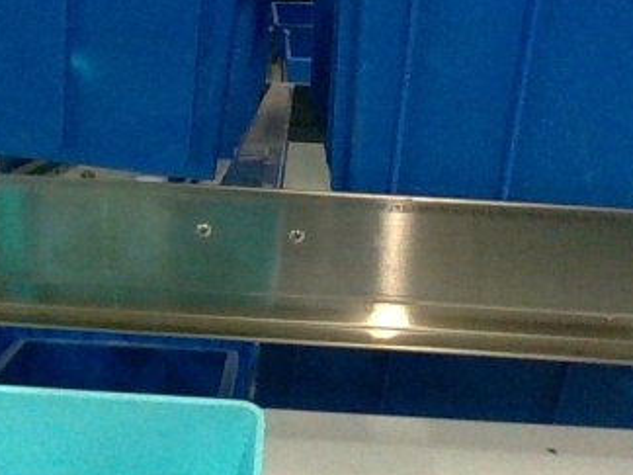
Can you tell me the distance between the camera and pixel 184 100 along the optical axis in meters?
0.62

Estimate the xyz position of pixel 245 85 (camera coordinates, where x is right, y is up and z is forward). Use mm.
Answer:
(-60, 124, 660)

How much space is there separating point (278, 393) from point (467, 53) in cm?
49.6

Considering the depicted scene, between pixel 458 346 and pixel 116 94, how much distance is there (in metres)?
0.33

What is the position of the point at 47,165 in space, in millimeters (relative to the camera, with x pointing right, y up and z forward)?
(-224, 60, 648)

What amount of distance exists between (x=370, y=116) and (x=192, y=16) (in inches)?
7.55

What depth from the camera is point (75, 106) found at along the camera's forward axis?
62.4cm

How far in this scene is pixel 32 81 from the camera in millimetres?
616

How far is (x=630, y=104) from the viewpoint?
1.580 ft

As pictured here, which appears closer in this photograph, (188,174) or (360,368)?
(188,174)

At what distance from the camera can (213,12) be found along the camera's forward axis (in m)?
0.60

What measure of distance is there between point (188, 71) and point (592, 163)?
303mm

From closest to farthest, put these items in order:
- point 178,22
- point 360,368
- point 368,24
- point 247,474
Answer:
point 247,474, point 368,24, point 178,22, point 360,368

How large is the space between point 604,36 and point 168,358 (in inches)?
36.85

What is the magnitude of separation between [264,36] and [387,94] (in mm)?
222

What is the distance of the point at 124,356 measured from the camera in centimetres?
123.4

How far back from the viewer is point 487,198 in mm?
504

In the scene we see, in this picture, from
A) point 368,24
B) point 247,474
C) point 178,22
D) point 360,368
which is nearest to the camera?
point 247,474

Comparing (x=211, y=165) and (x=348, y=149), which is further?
(x=211, y=165)

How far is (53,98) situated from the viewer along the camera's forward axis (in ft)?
2.04

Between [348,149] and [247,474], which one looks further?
[348,149]

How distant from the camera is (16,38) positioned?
60.5cm

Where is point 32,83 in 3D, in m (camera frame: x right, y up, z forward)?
(-0.224, 0.121, 0.617)
